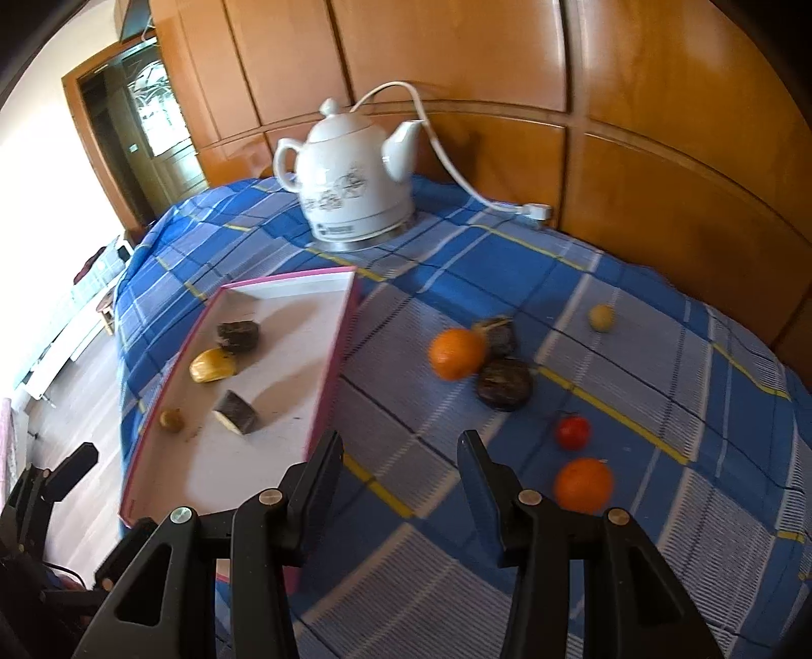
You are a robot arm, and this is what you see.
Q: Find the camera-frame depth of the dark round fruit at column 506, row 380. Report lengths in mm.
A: The camera is 217 mm from the dark round fruit at column 506, row 380.
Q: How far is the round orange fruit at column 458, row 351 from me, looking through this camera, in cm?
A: 22.5 cm from the camera.
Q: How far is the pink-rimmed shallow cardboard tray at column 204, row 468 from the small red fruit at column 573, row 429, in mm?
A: They're about 299 mm apart.
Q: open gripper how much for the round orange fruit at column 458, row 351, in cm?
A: I'd put it at 4.5 cm.
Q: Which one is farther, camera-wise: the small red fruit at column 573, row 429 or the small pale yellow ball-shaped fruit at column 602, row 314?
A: The small pale yellow ball-shaped fruit is more distant.
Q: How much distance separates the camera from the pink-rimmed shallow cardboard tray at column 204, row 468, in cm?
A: The camera is 22.3 cm from the pink-rimmed shallow cardboard tray at column 204, row 468.
